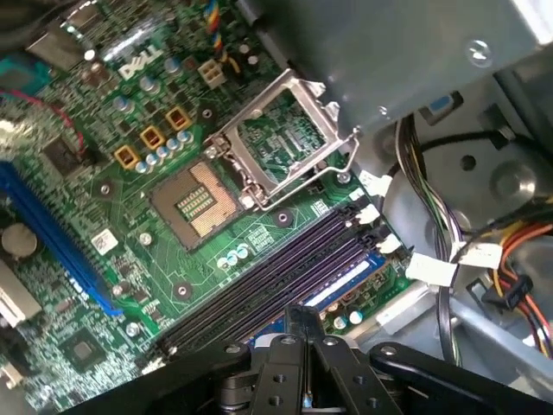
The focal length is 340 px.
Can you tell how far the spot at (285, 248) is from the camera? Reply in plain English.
The z-distance from the camera to the spot at (285, 248) is 199 millimetres.
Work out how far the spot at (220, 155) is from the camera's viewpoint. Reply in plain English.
The camera depth at the spot at (220, 155) is 195 millimetres.
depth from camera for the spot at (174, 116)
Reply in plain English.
From where the picture was taken, the spot at (174, 116) is about 194 millimetres away.
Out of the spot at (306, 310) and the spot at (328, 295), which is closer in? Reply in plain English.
Weighing the spot at (306, 310) against the spot at (328, 295) for camera distance, the nearer is the spot at (306, 310).
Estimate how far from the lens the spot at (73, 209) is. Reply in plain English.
In this image, the depth of the spot at (73, 209) is roughly 201 millimetres.
